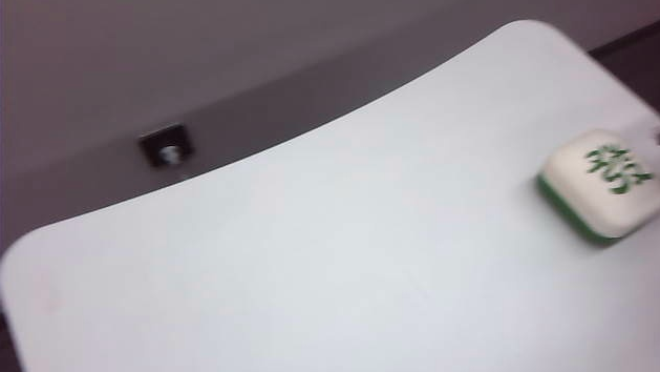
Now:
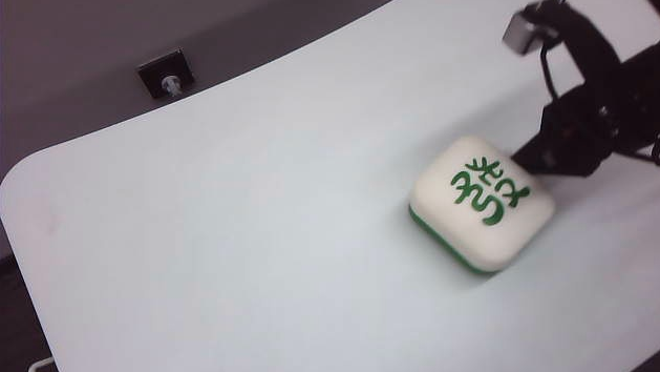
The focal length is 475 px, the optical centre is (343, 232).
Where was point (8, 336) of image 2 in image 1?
out of view
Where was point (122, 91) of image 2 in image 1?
[122, 160]
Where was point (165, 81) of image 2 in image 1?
[164, 151]
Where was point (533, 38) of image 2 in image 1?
moved
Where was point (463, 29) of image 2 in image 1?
[454, 118]
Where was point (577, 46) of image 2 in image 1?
moved
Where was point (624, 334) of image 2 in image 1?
out of view
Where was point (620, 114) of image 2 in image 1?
moved
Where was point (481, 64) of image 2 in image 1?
[472, 151]
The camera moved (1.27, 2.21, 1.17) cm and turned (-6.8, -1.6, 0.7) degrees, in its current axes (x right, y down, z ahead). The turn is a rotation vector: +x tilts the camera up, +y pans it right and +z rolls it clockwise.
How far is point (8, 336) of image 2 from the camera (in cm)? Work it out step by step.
In image 1: out of view, so can't triangulate
Estimated depth ~ 109.5 cm
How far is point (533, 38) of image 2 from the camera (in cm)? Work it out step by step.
In image 1: it moved, so can't triangulate
Estimated depth ~ 34.2 cm
